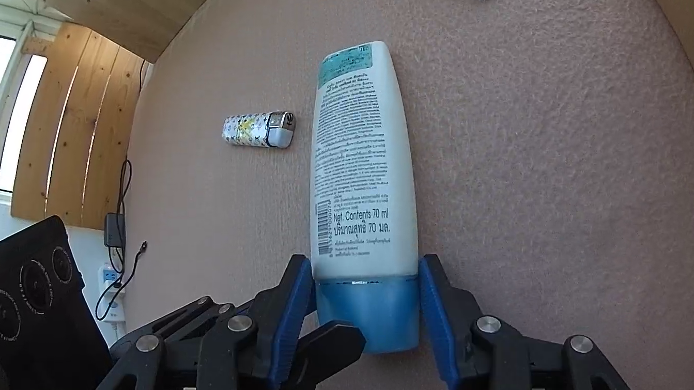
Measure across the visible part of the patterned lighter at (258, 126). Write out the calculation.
True size ≈ 2.3 cm
Edge pixels: (257, 147), (259, 113)
Size in the image = √((259 − 257)² + (147 − 113)²) = 34 px
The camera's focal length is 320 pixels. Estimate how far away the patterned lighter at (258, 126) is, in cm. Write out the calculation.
Distance from the camera = focal length × true size / size in the image = 320 × 2.3 / 34 = 21.6 cm
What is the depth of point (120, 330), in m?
0.458
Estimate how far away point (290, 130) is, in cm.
19.3
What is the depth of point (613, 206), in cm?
8.7
